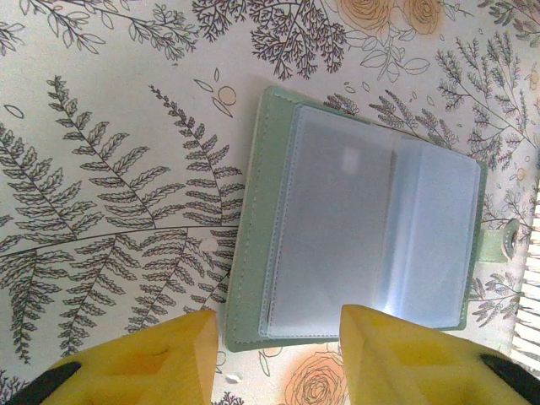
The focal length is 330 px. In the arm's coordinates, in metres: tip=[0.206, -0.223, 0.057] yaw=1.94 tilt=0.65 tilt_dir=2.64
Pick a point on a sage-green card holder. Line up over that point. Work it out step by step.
Sage-green card holder: at (363, 229)
Where the gripper would land: (231, 289)
Error right in the image ≈ 0.062 m
Error up in the image ≈ 0.019 m
Image right, in the arm's axes = (cos(yaw), sin(yaw)) = (cos(1.94), sin(1.94)) = (-0.361, 0.933)
Image up, in the arm's axes = (-sin(yaw), cos(yaw)) = (-0.933, -0.361)
Move = error right × image right + error up × image up = 0.062 × (-0.361, 0.933) + 0.019 × (-0.933, -0.361) = (-0.040, 0.051) m
New position = tip + move = (0.206, -0.223) + (-0.040, 0.051) = (0.166, -0.172) m
Length of the move = √((-0.040)² + 0.051²) = 0.065 m
Lined up to begin with (within 0.02 m)? 0.065 ≥ 0.02, so no
